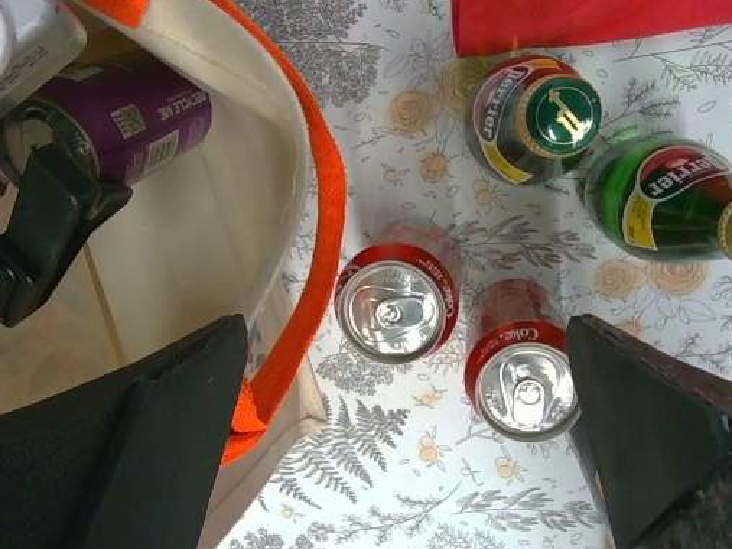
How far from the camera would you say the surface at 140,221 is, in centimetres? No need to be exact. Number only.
41

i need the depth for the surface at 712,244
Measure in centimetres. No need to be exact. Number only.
22

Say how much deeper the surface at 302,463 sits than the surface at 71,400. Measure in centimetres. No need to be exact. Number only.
35

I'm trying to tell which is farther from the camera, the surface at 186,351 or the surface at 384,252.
surface at 384,252

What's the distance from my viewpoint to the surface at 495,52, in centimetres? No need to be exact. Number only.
34

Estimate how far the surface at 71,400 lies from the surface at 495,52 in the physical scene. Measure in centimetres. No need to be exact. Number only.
31

